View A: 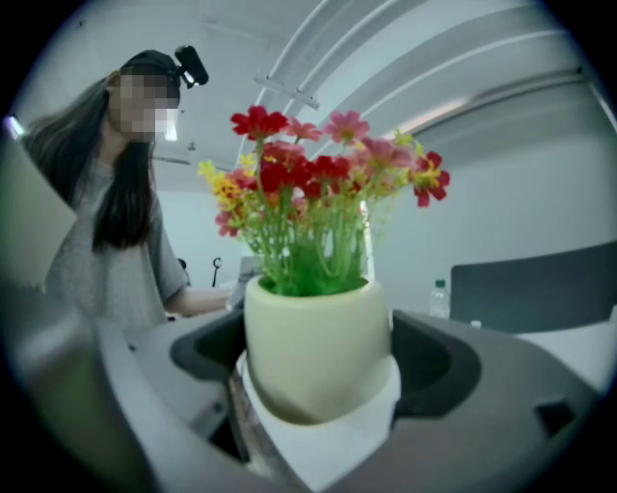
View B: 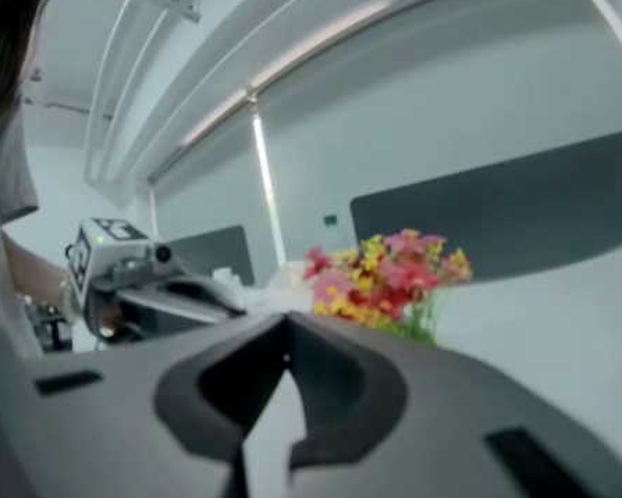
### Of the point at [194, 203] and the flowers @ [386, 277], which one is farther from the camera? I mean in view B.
point at [194, 203]

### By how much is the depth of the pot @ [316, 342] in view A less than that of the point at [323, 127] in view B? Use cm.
80.3

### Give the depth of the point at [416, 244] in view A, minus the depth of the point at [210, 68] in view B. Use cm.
-15.2

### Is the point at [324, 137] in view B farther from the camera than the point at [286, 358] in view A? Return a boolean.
true

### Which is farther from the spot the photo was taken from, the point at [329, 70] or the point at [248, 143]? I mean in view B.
point at [248, 143]

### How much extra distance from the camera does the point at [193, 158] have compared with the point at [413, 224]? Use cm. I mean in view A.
186.1

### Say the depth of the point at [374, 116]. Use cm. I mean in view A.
70.2

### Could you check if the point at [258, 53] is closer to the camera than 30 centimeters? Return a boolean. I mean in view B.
false

